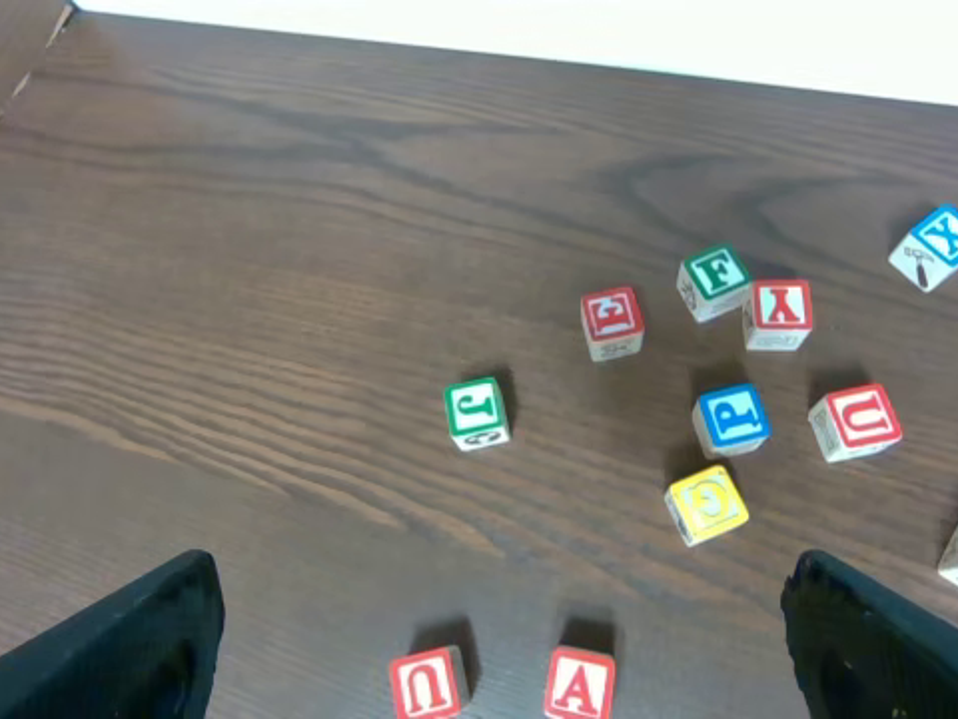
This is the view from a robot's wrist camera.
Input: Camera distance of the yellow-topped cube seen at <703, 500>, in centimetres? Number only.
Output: 32.5
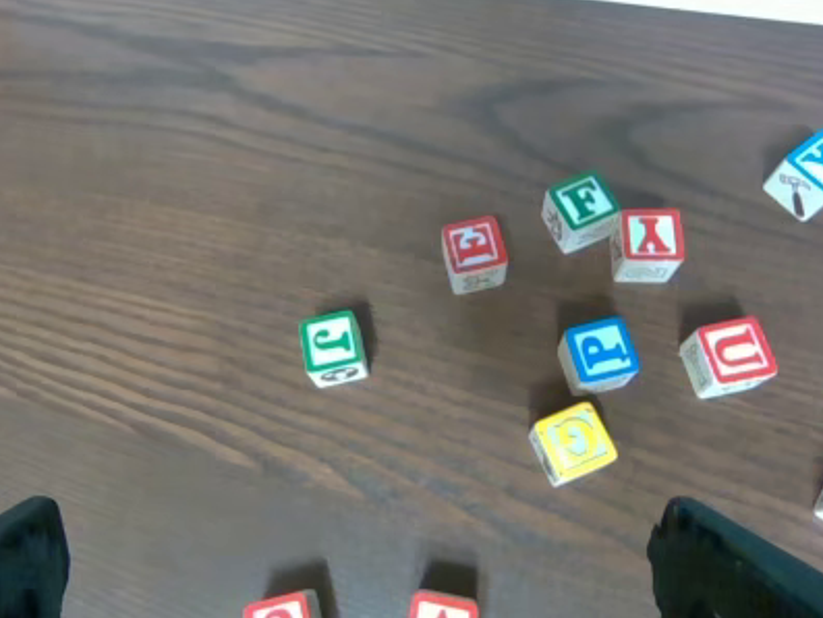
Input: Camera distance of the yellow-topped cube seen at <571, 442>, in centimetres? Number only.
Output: 32.4
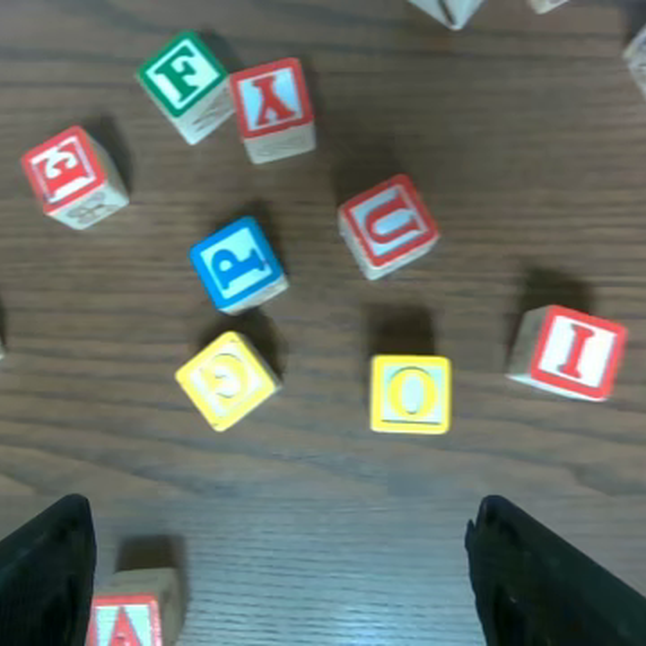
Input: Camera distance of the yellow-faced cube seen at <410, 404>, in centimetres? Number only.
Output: 22.6
